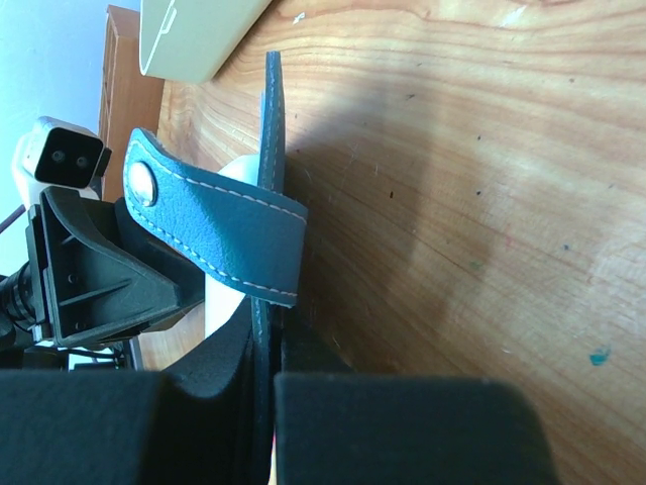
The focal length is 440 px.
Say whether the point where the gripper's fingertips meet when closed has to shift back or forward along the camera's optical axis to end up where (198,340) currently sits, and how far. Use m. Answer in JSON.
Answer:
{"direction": "forward", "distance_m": 0.136}

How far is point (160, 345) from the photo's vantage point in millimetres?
394

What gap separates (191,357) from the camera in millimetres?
84

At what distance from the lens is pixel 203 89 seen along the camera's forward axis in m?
0.30

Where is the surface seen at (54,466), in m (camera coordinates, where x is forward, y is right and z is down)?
(0.028, -0.018, 0.015)

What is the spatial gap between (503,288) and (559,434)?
28 millimetres

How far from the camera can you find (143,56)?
0.27 meters

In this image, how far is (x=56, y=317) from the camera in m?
0.24

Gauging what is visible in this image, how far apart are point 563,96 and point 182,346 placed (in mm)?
302

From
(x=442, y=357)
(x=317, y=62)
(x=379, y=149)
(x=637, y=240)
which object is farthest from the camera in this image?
(x=317, y=62)

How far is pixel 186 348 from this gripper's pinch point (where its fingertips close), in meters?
0.19

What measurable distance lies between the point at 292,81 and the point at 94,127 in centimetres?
62.4

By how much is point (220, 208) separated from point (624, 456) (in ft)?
0.26

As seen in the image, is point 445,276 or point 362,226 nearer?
point 445,276

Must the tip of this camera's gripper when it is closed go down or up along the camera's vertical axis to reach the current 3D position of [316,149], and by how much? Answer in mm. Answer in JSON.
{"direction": "up", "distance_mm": 53}

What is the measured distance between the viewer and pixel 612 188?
0.07 m

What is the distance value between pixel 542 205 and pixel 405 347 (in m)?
0.05

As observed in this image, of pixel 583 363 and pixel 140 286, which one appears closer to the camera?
pixel 583 363

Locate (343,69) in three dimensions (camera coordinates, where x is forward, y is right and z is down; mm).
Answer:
(146, 7, -58)

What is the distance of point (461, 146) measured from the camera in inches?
4.02

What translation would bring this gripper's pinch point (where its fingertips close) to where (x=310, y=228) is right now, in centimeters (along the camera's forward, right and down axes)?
(1.4, 1.2, -2.4)

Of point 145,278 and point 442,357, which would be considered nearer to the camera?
point 442,357

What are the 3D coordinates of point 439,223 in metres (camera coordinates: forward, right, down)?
(0.107, 0.028, -0.005)

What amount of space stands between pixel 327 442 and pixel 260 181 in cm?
7.9

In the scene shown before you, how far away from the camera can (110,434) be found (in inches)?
1.16

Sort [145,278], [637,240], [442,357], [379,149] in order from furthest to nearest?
1. [145,278]
2. [379,149]
3. [442,357]
4. [637,240]

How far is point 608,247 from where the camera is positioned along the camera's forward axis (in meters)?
0.07
